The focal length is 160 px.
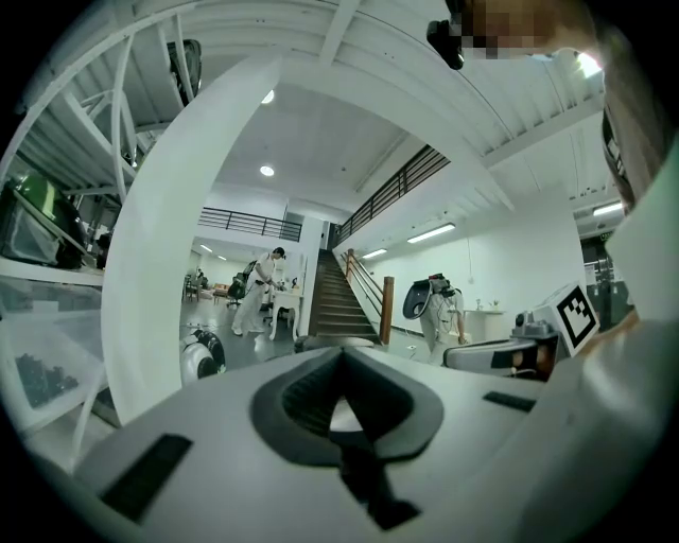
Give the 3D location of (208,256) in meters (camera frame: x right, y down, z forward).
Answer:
(-5.148, -0.543, 5.179)

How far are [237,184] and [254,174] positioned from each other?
95.3cm

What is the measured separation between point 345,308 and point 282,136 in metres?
5.589

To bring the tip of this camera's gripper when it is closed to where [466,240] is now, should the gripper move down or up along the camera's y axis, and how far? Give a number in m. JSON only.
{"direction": "up", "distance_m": 0.655}

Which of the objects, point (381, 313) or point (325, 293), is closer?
point (381, 313)

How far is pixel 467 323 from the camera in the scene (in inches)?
86.99

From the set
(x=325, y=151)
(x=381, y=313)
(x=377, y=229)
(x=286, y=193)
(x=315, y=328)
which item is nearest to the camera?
(x=315, y=328)

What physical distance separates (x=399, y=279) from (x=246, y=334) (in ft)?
13.037

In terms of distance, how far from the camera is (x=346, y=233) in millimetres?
5963

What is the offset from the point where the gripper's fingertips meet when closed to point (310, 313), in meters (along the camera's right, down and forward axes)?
(-0.466, 0.613, 2.257)

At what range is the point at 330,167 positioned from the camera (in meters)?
5.550

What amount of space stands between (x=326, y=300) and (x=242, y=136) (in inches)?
233.20

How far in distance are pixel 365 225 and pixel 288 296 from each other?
9.335 ft

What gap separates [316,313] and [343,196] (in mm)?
6010

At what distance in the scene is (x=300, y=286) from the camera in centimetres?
281.5

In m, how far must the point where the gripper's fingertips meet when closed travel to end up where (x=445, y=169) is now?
2.805

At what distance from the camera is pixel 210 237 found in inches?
194.90

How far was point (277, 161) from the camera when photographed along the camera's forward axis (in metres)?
5.145

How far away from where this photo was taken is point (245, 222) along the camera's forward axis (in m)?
5.673

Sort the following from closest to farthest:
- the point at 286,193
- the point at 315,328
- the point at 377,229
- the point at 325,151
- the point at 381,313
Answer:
the point at 315,328 → the point at 381,313 → the point at 377,229 → the point at 325,151 → the point at 286,193

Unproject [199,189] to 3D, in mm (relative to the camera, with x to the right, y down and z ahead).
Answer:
(-595, -343, 502)

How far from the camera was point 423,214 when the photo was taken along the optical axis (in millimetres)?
2899

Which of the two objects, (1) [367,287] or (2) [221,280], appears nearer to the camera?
(1) [367,287]

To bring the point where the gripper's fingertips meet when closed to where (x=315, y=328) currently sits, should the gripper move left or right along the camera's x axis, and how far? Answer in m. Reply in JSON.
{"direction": "left", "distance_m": 0.393}

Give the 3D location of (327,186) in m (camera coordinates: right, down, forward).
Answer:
(-0.573, -3.708, 6.539)

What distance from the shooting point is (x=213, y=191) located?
5.105m

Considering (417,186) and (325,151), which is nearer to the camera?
(417,186)
